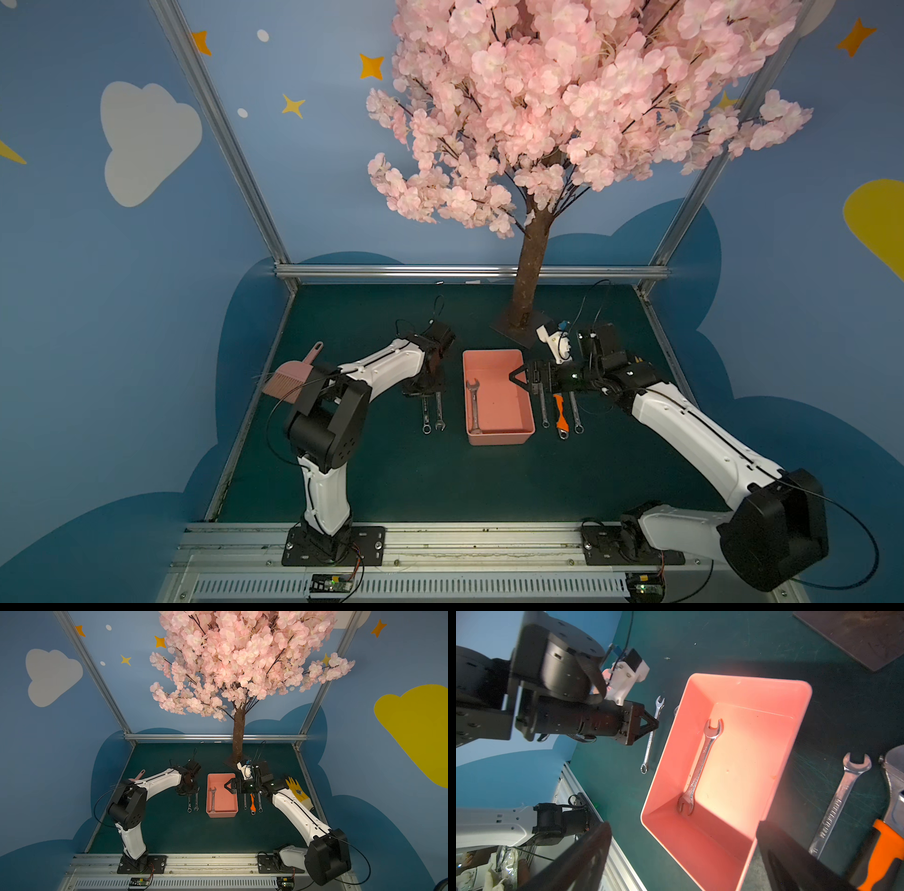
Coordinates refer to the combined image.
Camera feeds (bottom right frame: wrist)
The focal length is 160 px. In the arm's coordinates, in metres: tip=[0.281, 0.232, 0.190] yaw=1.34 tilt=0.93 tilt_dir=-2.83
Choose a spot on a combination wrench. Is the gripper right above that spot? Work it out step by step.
Combination wrench: pixel (837, 805)
Spot straight below the gripper: (748, 813)
Gap right in the image ≈ 0.101 m
Gap up in the image ≈ 0.013 m
Image right, in the arm's axes = (cos(yaw), sin(yaw)) = (cos(1.34), sin(1.34)) = (0.229, 0.973)
Image up, in the arm's axes = (-sin(yaw), cos(yaw)) = (-0.973, 0.229)
Move = gap right × image right + gap up × image up = 0.101 × (0.229, 0.973) + 0.013 × (-0.973, 0.229) = (0.010, 0.101) m
Goal = tip + move = (0.281, 0.232) + (0.010, 0.101) = (0.291, 0.333) m
Distance to move = √(0.010² + 0.101²) = 0.101 m
Lined up (within 0.02 m)? 0.101 ≥ 0.02, so no
